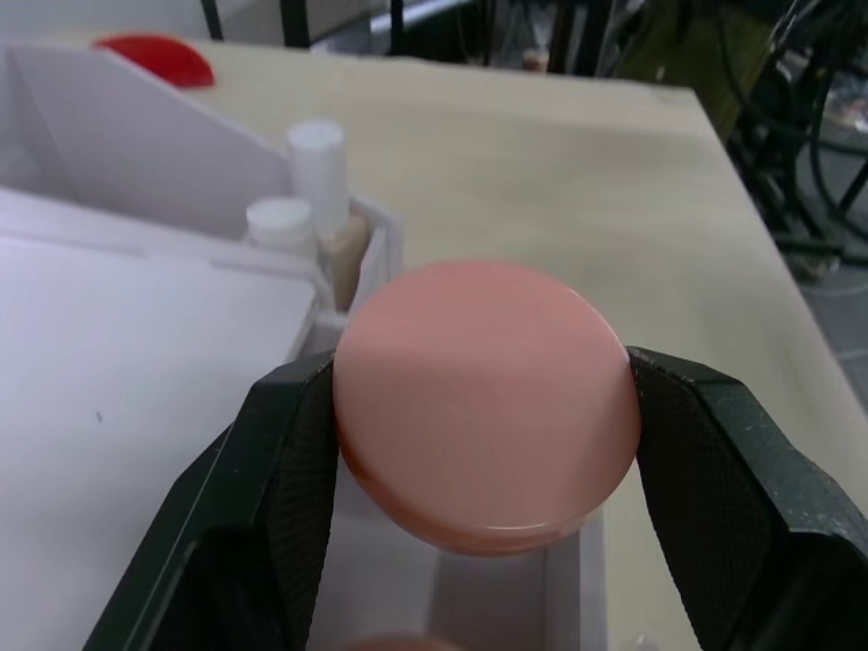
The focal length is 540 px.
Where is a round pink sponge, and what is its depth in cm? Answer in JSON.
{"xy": [484, 406], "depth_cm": 8.9}
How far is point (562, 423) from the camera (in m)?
0.088
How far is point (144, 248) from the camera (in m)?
0.160
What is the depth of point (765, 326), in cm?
32.6
